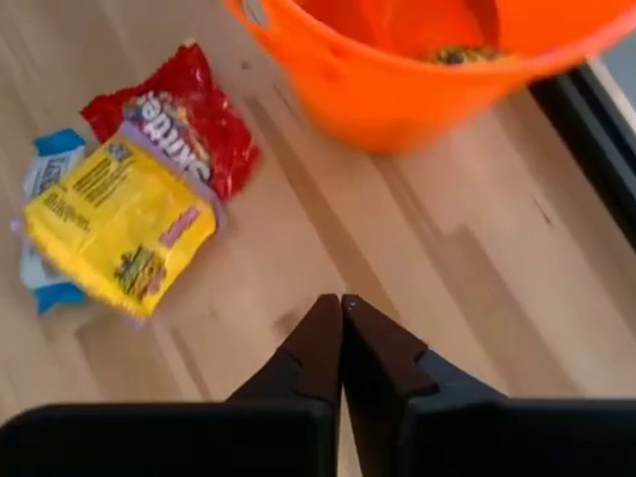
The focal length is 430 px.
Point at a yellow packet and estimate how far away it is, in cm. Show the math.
Location: (119, 223)
Edges: (64, 177), (181, 270)
Size in the image = √((181 − 64)² + (270 − 177)²) = 149 px
Real size ≈ 7.2 cm
Distance from the camera = focal length × real size ÷ size in the image = 430 × 7.2 ÷ 149 = 20.8 cm
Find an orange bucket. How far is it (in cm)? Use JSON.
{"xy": [382, 98], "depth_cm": 13.6}
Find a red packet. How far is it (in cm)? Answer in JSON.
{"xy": [176, 106], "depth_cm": 21.9}
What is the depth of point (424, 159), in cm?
22.9
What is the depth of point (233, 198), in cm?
22.6
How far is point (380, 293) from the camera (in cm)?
22.0
